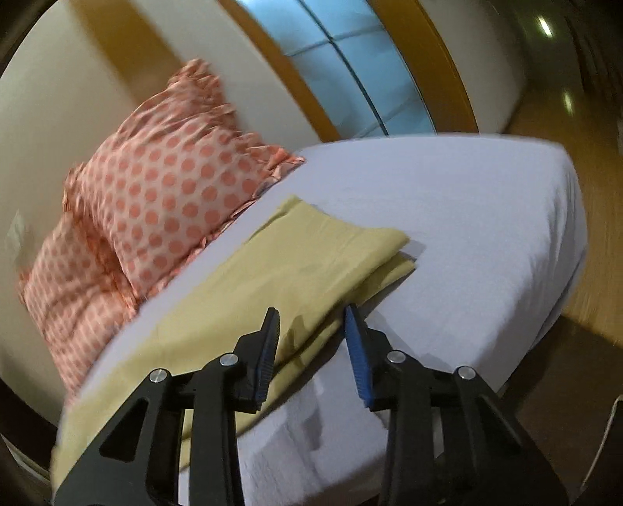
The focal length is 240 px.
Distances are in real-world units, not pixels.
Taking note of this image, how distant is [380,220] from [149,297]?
470 millimetres

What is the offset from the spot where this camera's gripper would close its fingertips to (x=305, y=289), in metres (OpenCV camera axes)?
(-0.004, -0.012, 0.033)

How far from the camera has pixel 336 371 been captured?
0.394 feet

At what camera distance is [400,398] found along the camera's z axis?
0.189ft

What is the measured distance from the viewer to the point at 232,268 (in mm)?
262

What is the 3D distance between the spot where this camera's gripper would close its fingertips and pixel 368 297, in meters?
0.04

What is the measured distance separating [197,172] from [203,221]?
94 mm

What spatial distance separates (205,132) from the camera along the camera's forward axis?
15.89 inches

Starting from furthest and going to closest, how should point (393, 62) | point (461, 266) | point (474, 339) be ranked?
point (393, 62), point (461, 266), point (474, 339)

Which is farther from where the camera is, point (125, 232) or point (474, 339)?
point (125, 232)

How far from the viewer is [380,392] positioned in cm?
6.6

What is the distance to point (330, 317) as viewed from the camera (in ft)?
0.45

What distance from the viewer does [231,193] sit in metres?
0.42

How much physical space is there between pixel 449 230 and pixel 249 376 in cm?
15.2

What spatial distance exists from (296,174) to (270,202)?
0.294 feet

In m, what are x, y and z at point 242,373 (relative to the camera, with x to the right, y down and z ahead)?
(-0.024, 0.041, 0.074)

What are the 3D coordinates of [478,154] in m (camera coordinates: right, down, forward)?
(0.174, -0.102, 0.188)

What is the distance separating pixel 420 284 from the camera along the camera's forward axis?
13.3 cm

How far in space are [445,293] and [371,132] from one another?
1.27 meters

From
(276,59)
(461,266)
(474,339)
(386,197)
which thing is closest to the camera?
(474,339)

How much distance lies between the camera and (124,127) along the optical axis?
0.36 m

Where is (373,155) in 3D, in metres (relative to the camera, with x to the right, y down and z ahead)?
(0.090, -0.140, 0.315)

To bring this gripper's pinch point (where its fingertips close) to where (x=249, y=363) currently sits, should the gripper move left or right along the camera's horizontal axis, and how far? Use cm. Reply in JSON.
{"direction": "left", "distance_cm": 2.3}

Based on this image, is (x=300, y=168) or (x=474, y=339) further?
(x=300, y=168)

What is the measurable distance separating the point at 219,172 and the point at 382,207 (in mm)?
325

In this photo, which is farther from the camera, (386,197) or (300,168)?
(300,168)

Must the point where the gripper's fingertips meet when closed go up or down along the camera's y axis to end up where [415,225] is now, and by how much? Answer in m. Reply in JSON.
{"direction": "up", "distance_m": 0.059}
